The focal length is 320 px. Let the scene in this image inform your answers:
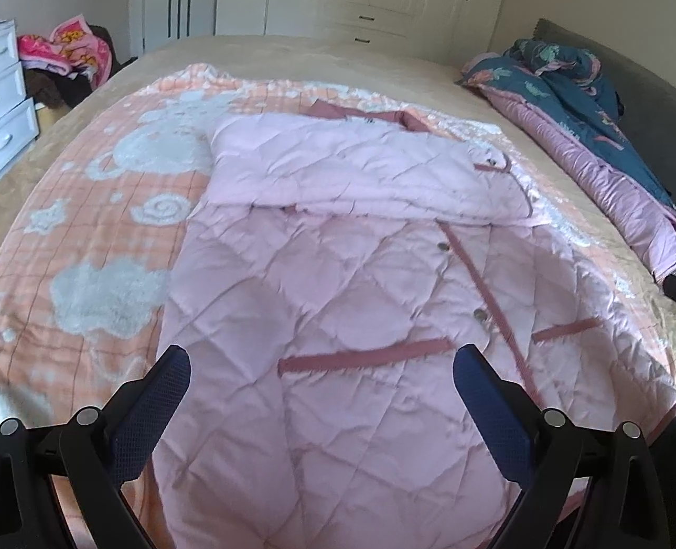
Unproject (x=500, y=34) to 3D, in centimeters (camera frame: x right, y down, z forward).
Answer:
(150.7, -212.1, 203.4)

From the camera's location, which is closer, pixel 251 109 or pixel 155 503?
pixel 155 503

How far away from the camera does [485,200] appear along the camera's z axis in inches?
15.30

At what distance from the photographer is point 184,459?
15.4 centimetres

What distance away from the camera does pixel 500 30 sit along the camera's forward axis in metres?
2.00

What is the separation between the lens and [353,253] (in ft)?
1.03

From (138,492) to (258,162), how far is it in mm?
330

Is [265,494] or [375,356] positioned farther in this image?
[375,356]

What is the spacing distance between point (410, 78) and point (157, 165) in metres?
1.04

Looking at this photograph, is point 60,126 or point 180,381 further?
point 60,126

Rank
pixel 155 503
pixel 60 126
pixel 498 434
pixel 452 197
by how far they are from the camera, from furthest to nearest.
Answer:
pixel 60 126, pixel 452 197, pixel 155 503, pixel 498 434

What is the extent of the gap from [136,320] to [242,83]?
60.9 centimetres

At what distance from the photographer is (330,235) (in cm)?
32.7

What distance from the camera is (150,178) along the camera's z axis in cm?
37.1

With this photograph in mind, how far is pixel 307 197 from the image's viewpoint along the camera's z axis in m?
0.33

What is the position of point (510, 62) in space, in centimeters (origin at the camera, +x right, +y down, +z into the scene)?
(81.5, -95.9, 109.2)

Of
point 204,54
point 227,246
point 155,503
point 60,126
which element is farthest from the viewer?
point 204,54

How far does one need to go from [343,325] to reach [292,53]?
1179 mm

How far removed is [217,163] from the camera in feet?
1.09

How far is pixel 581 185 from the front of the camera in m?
0.71

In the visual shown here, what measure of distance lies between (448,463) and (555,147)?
1.00 metres

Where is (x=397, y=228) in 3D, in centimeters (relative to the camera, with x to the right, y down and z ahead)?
(6.8, -5.2, 36.2)

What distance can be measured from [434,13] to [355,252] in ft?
9.28
